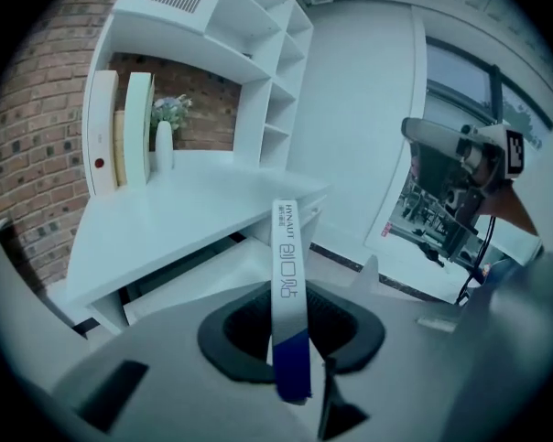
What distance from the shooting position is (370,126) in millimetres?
758

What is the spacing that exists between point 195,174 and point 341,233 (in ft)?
3.83

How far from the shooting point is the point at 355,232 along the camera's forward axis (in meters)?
1.09

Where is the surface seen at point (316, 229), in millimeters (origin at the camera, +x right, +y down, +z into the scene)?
(377, 79, 1274)

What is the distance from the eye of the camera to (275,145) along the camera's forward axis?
2.916 feet

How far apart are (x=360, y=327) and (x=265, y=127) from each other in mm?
836

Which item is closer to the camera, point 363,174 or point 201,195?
point 201,195

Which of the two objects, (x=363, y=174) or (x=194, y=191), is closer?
(x=194, y=191)

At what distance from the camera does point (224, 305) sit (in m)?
0.07

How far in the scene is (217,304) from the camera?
2.81 inches

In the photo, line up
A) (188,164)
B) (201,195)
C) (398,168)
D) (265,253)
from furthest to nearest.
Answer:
(398,168) → (188,164) → (265,253) → (201,195)

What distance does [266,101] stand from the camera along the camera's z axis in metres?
0.56

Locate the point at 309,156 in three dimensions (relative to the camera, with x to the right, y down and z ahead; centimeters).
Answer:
(28.0, -54.2, 107.7)

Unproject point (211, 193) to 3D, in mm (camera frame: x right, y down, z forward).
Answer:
(-171, -71, 338)

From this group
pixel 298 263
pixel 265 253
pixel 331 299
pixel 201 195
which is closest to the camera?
pixel 331 299

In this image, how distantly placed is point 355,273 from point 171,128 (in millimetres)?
1628

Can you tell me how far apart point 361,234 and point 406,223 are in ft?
1.71

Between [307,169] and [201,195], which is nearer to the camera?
[201,195]

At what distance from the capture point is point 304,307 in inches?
3.51

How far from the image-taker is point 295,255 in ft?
0.34

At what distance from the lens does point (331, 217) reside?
1160 millimetres

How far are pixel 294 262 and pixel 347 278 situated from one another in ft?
4.09

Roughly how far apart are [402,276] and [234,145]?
5.710 ft
